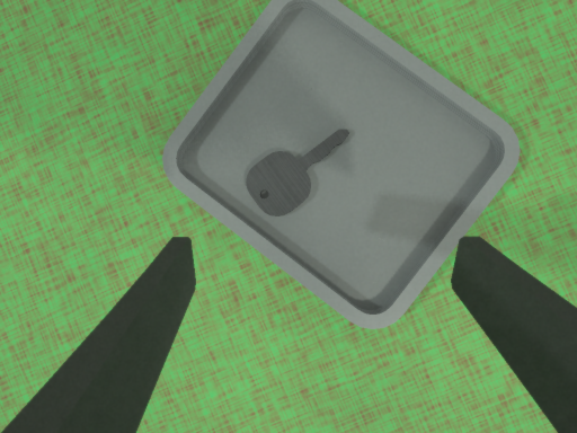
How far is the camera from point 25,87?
167 millimetres

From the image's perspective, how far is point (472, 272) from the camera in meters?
0.085

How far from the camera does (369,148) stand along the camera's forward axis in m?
0.156

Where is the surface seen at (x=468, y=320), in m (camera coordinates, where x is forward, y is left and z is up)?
(0.156, -0.082, -0.048)

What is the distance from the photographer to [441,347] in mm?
156

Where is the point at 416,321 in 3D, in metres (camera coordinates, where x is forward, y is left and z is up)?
(0.157, -0.059, -0.048)

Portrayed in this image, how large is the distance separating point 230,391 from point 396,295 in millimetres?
89

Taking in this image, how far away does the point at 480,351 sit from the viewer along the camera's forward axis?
15.5 cm

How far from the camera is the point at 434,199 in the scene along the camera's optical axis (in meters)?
0.154

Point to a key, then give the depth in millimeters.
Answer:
(287,176), 154 millimeters

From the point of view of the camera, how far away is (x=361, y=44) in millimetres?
155

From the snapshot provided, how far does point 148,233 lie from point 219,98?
0.072 metres

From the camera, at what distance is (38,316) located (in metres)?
0.165

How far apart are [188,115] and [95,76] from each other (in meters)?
0.056

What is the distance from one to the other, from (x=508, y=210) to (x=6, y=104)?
245mm

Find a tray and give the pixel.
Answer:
(367, 182)
